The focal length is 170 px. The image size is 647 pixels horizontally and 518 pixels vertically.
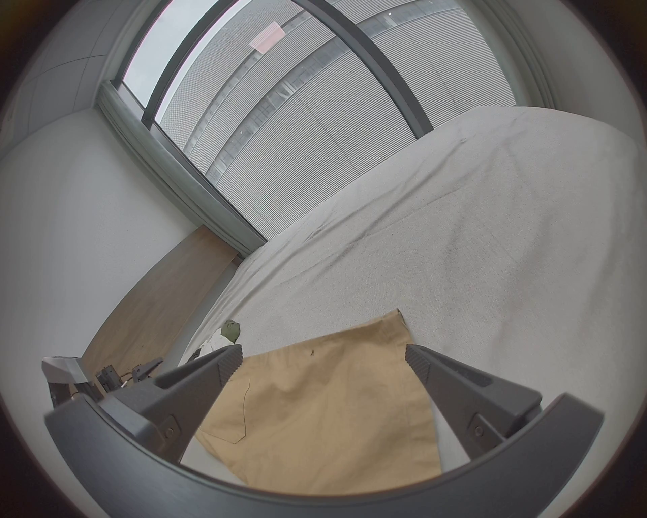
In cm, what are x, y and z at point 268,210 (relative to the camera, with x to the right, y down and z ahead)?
(-41.5, -37.7, 126.4)

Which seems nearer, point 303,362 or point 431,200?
point 303,362

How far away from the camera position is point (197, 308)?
38.53 inches

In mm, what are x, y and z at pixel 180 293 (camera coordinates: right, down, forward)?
(-907, 215, 916)

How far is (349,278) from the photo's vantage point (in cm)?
33.5

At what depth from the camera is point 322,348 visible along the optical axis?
8.60 inches

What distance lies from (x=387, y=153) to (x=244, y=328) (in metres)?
1.150

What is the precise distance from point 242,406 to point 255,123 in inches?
53.40

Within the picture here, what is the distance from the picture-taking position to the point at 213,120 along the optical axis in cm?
88.7

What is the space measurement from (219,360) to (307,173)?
3.857ft

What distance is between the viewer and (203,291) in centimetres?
104.9

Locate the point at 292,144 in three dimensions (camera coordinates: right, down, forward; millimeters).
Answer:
(-191, -730, 972)

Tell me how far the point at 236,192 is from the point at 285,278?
1.042 meters

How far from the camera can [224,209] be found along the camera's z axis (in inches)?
46.59

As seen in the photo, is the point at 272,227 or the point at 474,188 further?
the point at 272,227

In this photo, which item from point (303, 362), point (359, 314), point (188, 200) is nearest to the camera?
point (303, 362)

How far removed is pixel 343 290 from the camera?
0.321 m

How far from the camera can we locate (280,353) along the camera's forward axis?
268 mm

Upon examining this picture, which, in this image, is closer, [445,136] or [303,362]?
[303,362]

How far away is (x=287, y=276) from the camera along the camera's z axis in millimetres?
545

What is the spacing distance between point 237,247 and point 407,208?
52.96 inches

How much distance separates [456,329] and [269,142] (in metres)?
1.275

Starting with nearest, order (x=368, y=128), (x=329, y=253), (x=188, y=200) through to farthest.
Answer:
(x=329, y=253), (x=368, y=128), (x=188, y=200)
